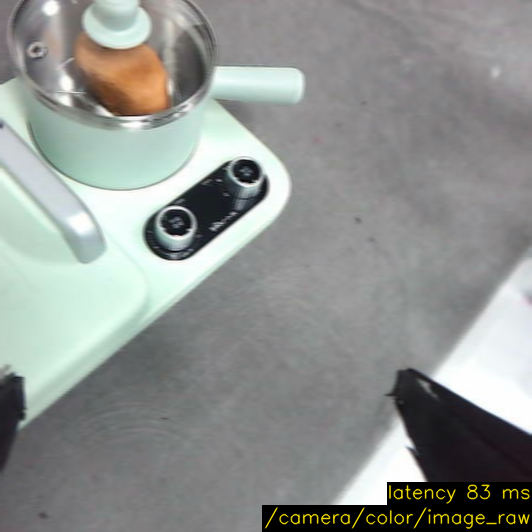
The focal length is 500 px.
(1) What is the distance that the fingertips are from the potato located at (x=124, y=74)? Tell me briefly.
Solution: About 32.4cm from the potato located at (x=124, y=74).
